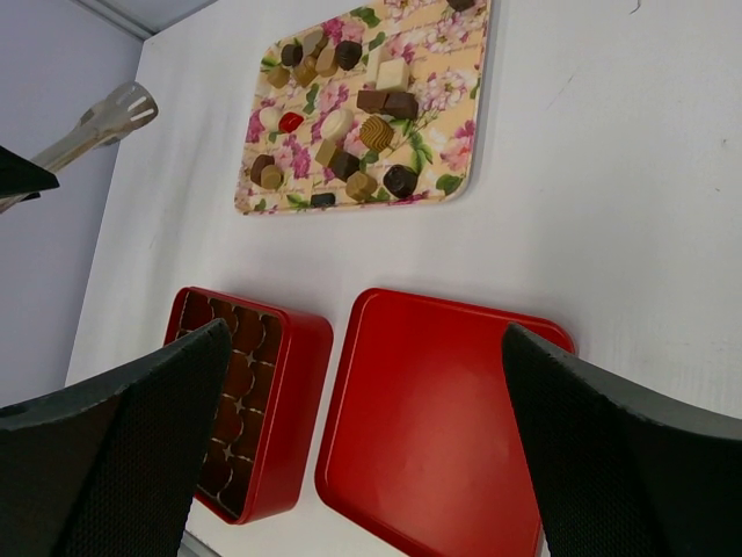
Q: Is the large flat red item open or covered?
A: It is open, with its inside surface visible.
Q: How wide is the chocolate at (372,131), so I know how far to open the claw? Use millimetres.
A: 30
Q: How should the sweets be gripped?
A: Gently, with light pressure to avoid crushing them.
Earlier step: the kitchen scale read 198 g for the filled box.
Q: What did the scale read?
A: The scale read 198 g.
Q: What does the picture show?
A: A white table holds a floral tray of assorted chocolates, a red box with a brown divided insert and a flat red lid or tray, with dark gripper fingers in the foreground and tongs at the left.
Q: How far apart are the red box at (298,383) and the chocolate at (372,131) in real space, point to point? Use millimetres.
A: 231
